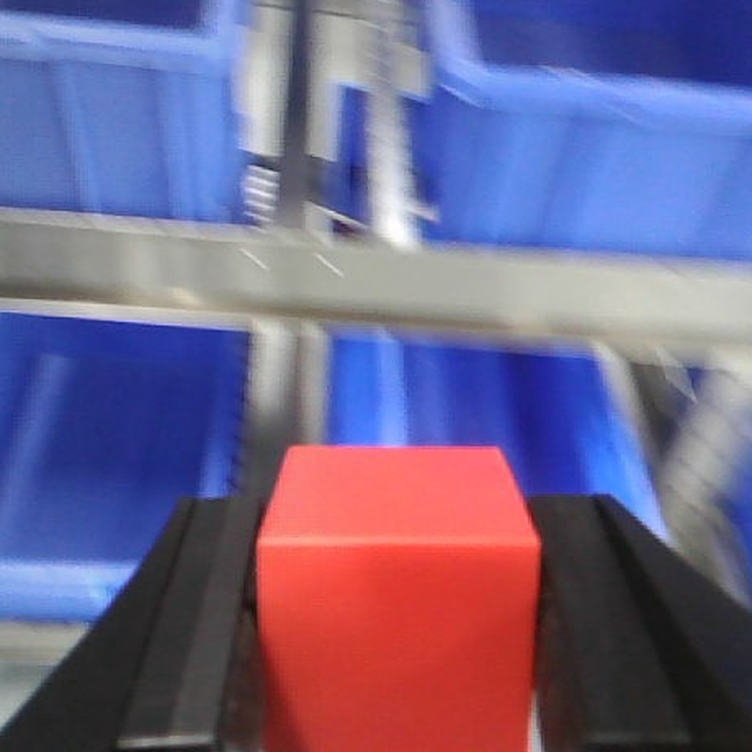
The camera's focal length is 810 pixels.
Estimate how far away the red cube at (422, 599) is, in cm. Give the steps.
Physical span: about 3.2 cm
Edges: (259, 599), (537, 599)
Apparent span = 537 - 259 = 278 px
Depth = focal length * physical span / apparent span = 810 * 3.2 / 278 = 9.3 cm
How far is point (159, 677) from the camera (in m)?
0.075
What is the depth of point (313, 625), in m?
0.095
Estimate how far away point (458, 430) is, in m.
1.145
